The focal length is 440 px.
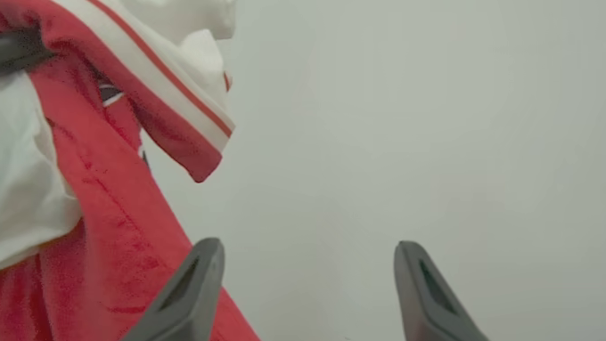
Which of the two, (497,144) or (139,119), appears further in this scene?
(497,144)

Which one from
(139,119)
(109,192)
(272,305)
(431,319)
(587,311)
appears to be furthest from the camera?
(272,305)

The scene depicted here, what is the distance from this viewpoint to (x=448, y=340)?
75 millimetres

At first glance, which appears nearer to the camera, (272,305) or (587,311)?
(587,311)

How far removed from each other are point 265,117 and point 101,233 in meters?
0.49

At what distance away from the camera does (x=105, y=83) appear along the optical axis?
0.20m

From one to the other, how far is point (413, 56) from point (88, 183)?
1.502 ft

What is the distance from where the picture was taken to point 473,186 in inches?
21.59

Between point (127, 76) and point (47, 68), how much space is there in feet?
0.11

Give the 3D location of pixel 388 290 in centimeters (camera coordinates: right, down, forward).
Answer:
(12.3, 17.8, 62.4)

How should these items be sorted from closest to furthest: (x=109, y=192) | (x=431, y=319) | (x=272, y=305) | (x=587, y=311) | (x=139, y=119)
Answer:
(x=431, y=319)
(x=109, y=192)
(x=139, y=119)
(x=587, y=311)
(x=272, y=305)

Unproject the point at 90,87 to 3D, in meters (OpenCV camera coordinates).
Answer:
(-0.090, -0.035, 0.190)

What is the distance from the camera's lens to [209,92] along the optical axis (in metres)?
0.22

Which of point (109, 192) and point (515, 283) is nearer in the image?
point (109, 192)

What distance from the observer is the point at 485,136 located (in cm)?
53.2

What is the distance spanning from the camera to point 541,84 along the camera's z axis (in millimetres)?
498

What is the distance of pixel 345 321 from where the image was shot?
26.06 inches

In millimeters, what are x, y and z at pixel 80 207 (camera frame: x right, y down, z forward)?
(-86, 14, 167)

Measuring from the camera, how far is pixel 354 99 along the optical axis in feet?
1.91

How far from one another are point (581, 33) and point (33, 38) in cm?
51.0

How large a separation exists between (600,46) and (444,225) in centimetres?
26.5

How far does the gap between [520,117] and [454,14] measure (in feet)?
0.47

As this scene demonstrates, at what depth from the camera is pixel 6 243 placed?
16.7 centimetres
